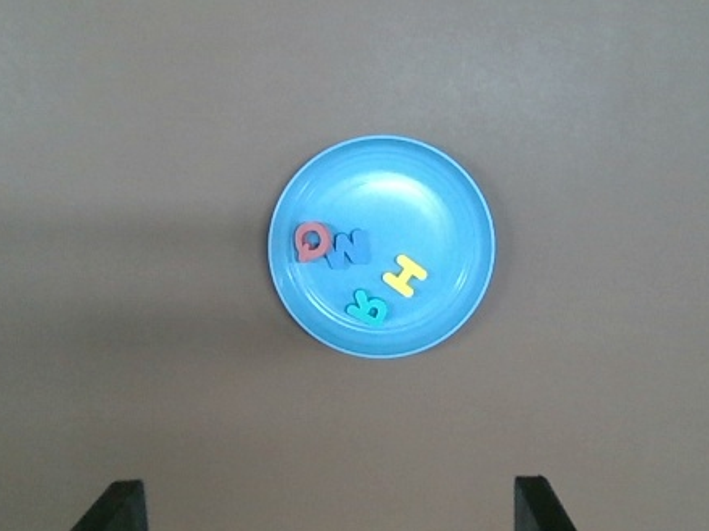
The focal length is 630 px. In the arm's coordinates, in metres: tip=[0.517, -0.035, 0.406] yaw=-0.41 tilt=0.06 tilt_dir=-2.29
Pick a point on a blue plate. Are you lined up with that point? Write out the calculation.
Blue plate: at (381, 233)
Going straight down, the gripper lands at: (365, 247)
Gap right in the picture ≈ 0.015 m
Gap up in the picture ≈ 0.012 m
Picture right, in the arm's axes = (cos(yaw), sin(yaw)) = (cos(-0.41), sin(-0.41)) = (0.917, -0.399)
Picture up, in the arm's axes = (-sin(yaw), cos(yaw)) = (0.399, 0.917)
Move = gap right × picture right + gap up × picture up = 0.015 × (0.917, -0.399) + 0.012 × (0.399, 0.917) = (0.019, 0.005) m
New position = tip + move = (0.517, -0.035) + (0.019, 0.005) = (0.536, -0.030) m
Distance to move = √(0.019² + 0.005²) = 0.01965 m
Lined up (within 0.02 m)? 0.01965 < 0.02, so yes
